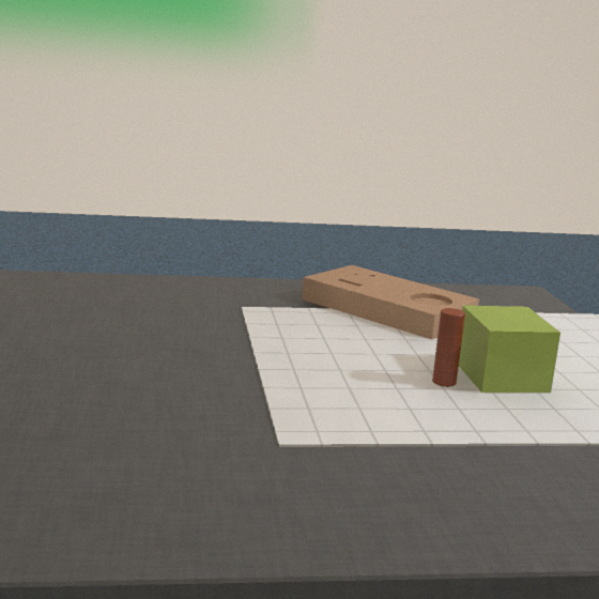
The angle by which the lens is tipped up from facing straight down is 73 deg.
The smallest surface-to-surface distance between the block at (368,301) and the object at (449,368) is 11.3 cm.
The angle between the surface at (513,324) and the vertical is 90 deg.
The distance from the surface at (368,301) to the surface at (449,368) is 20.3 cm.
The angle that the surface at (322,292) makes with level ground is 90 deg.
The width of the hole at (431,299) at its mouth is 4.9 cm.
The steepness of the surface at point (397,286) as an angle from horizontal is 0 deg.
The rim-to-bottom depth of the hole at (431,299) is 0.6 cm.
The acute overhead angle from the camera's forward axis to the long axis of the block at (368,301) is 51 deg.
